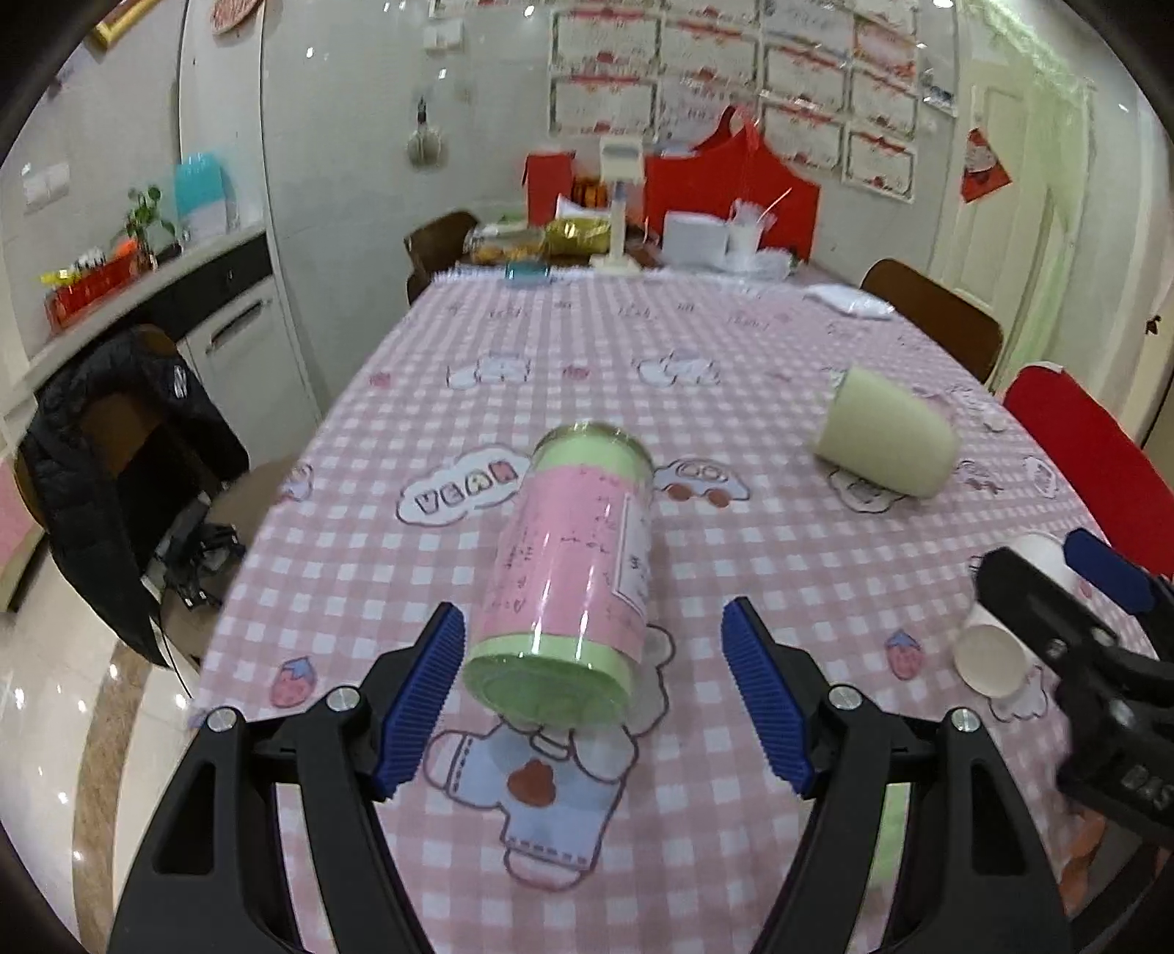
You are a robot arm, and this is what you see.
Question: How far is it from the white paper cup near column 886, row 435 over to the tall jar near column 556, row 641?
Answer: 26.1 cm

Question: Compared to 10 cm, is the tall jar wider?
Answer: no

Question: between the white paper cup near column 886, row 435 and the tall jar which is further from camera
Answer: the white paper cup

